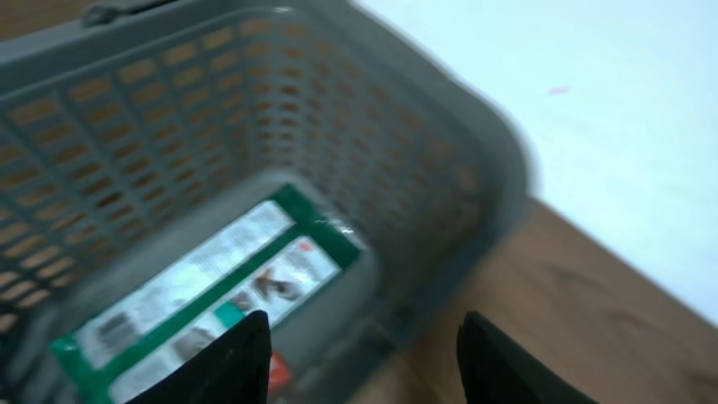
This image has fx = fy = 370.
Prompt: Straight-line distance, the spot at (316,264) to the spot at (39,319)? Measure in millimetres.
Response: around 270 millimetres

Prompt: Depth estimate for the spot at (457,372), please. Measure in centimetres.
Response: around 43.8 centimetres

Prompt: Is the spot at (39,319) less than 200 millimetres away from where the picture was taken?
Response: no

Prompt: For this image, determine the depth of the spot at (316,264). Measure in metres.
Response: around 0.435 metres

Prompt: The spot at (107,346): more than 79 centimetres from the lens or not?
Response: no

